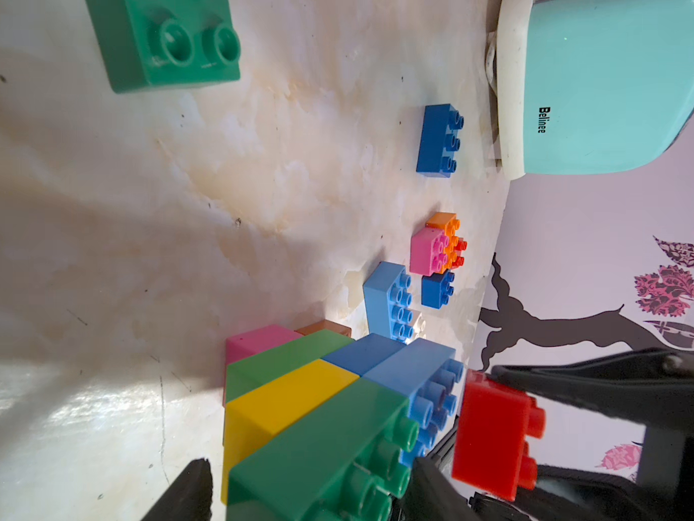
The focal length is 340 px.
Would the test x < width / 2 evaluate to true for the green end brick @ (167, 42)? yes
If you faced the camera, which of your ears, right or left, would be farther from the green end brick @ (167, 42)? left
